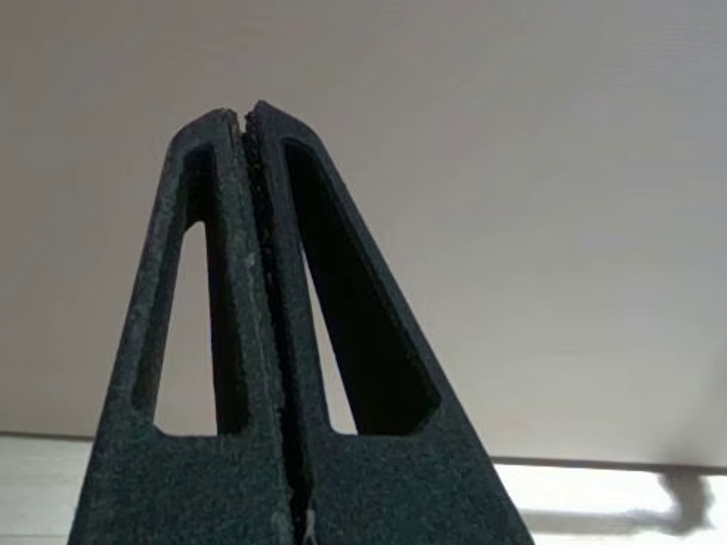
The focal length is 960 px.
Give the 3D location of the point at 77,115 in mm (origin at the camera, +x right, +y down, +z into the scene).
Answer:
(-201, -110, 652)

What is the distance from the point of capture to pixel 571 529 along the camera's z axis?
0.962m

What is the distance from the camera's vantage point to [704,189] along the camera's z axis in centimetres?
73.4

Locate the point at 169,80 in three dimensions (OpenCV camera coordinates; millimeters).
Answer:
(-131, -130, 635)

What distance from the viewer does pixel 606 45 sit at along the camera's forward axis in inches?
25.21

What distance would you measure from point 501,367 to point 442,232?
6.70 inches

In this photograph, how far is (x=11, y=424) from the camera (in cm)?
91.6

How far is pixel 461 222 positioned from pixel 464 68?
138 millimetres

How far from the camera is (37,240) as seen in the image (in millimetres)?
737

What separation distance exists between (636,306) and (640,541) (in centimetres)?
26.0

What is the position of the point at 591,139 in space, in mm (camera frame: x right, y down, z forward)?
(150, -92, 694)

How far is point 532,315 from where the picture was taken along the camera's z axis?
824mm

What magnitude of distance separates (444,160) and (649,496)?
457 mm

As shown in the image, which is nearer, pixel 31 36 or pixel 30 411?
pixel 31 36

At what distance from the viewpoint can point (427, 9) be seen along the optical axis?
0.610 meters

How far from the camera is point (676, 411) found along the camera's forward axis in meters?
0.927

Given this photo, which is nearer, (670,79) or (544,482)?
(670,79)

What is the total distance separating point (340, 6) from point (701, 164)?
0.280m

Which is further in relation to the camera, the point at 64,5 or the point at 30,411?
the point at 30,411

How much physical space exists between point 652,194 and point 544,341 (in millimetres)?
169

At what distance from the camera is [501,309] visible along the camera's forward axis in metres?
0.817
